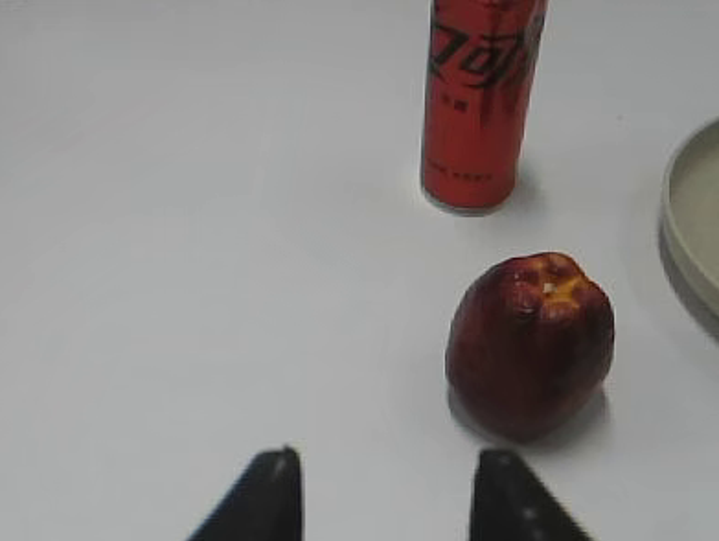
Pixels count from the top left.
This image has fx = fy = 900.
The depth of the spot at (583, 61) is 59 centimetres.
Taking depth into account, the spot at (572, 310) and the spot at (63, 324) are 24 centimetres apart.
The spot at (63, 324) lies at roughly 44 centimetres from the camera.
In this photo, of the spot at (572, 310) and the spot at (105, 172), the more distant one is the spot at (105, 172).
